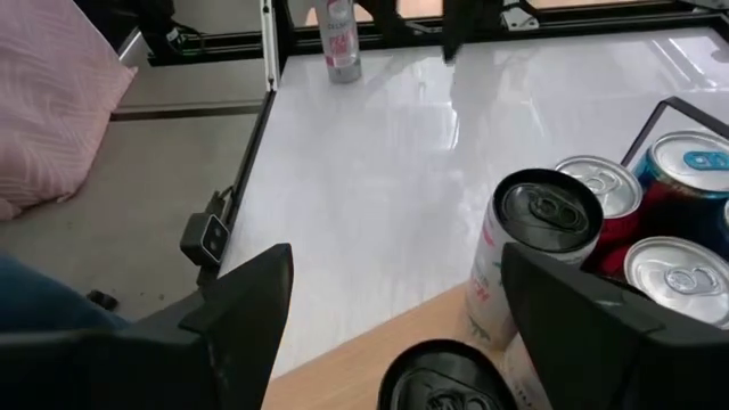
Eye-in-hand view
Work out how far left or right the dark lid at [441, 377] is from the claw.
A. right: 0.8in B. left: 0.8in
A

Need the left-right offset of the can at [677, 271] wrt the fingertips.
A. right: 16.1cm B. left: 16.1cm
A

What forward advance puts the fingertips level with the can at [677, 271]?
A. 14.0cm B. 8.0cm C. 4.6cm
B

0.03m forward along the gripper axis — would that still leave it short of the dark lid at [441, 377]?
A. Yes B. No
B

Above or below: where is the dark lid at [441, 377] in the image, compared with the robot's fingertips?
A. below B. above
A

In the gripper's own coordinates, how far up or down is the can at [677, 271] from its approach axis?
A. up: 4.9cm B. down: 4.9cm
B

